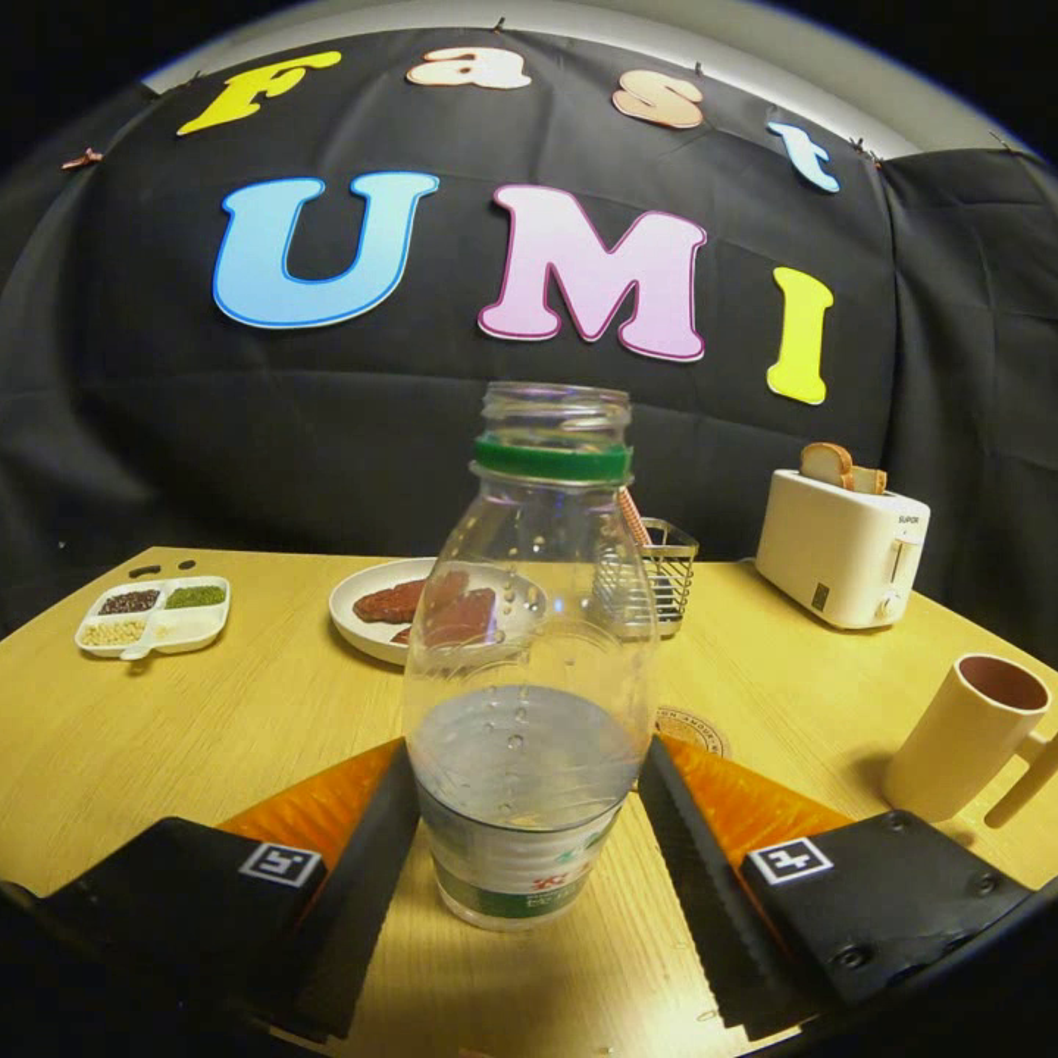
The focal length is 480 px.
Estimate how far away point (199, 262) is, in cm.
41.8
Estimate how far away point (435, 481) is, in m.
0.622
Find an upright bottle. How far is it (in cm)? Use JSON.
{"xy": [529, 691], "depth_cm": 9.0}
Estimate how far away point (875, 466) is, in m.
0.933
